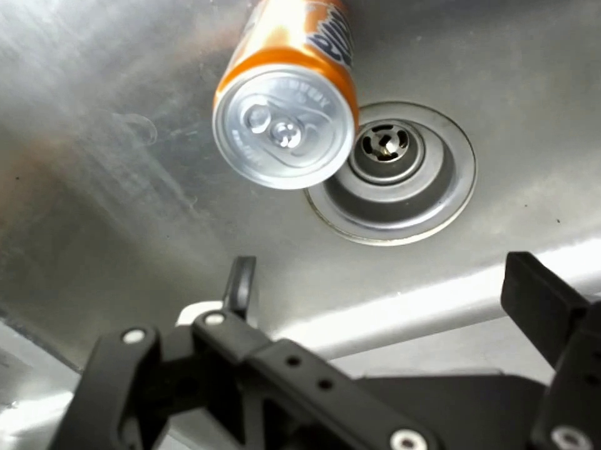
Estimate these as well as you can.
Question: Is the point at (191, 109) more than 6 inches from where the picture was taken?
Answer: Yep

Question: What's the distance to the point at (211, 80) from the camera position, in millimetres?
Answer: About 270 millimetres from the camera.

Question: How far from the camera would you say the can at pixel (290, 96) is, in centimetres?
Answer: Around 16.2 centimetres.

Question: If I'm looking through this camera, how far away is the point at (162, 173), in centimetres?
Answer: Somewhere near 31.4 centimetres.

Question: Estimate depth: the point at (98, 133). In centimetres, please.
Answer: 29.4 centimetres.

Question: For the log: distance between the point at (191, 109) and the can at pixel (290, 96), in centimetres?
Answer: Straight line: 14.0 centimetres.

